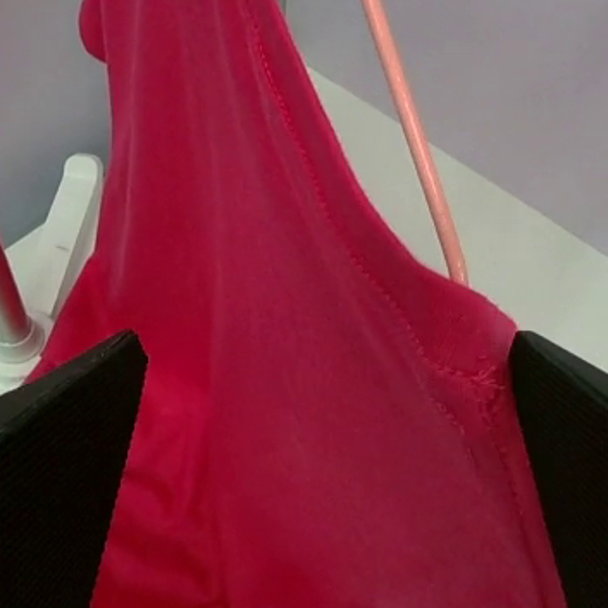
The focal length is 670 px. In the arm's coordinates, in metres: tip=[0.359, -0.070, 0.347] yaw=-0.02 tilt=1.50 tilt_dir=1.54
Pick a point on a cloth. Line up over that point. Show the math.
Cloth: pixel (248, 522)
Spot straight below the gripper: (257, 594)
Gap right in the picture ≈ -0.009 m
Gap up in the picture ≈ 0.030 m
Picture right, in the arm's axes = (cos(yaw), sin(yaw)) = (cos(-0.02), sin(-0.02)) = (1.000, -0.020)
Picture up, in the arm's axes = (-sin(yaw), cos(yaw)) = (0.020, 1.000)
Move = gap right × picture right + gap up × picture up = -0.009 × (1.000, -0.020) + 0.030 × (0.020, 1.000) = (-0.008, 0.030) m
Target = tip + move = (0.359, -0.070) + (-0.008, 0.030) = (0.351, -0.040) m
Length of the move = √((-0.008)² + 0.030²) = 0.031 m
Lined up to begin with (within 0.02 m)? 0.031 ≥ 0.02, so no
